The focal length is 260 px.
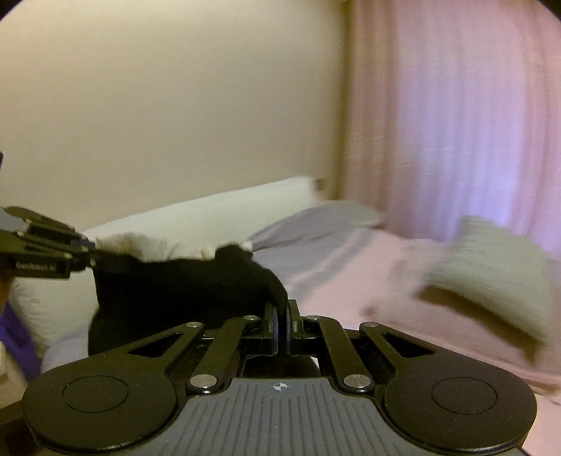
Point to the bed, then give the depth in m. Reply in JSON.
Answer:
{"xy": [351, 267], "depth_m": 0.877}

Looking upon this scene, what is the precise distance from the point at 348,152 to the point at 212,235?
45.63 inches

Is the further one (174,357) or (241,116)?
(241,116)

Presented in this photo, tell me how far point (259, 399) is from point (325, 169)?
171.5cm

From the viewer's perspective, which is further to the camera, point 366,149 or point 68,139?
point 366,149

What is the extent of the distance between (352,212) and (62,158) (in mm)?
1394

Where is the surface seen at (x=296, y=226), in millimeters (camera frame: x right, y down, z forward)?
(89, -64, 1147)

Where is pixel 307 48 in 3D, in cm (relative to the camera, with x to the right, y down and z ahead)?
(18.7, -114.2, 123.1)

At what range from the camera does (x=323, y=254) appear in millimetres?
957

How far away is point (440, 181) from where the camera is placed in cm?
132.7

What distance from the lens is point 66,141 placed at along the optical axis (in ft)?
2.175

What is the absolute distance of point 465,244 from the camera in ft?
1.926

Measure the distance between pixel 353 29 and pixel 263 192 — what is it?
1.360 m

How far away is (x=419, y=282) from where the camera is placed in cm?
68.1

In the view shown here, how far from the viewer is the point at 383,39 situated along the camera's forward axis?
119.9 cm

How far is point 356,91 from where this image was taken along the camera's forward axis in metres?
1.481

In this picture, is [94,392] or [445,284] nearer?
[94,392]

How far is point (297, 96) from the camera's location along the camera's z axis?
1317 millimetres
